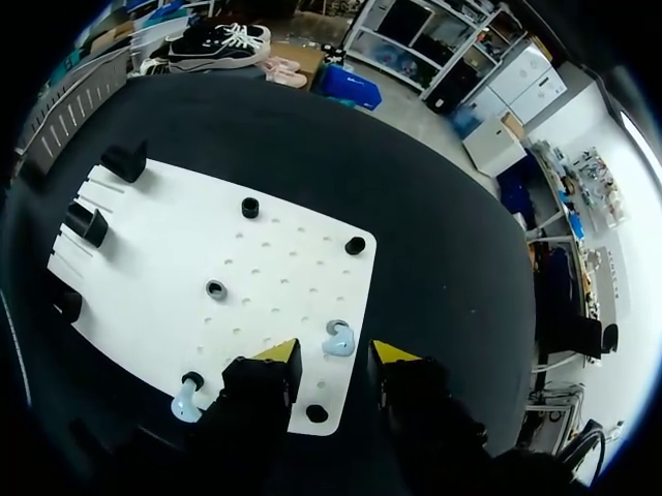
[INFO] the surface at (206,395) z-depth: 9.9 cm
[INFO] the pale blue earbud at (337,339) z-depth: 11.1 cm
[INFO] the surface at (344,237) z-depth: 16.5 cm
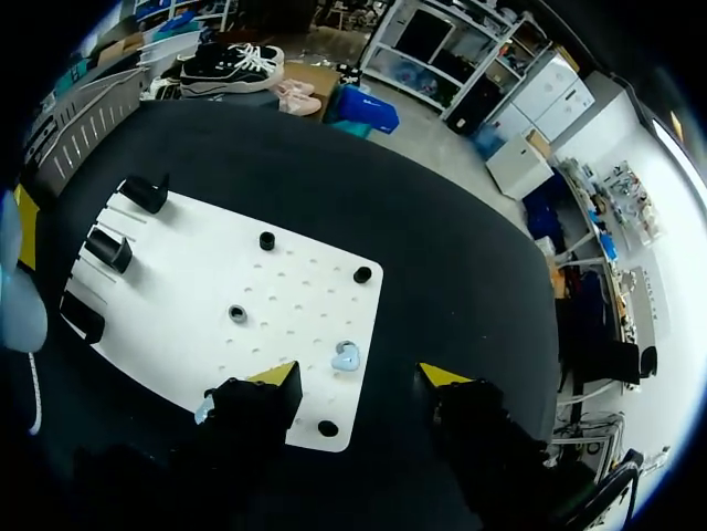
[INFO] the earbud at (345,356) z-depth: 13.5 cm
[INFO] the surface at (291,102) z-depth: 56.6 cm
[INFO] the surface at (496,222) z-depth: 33.0 cm
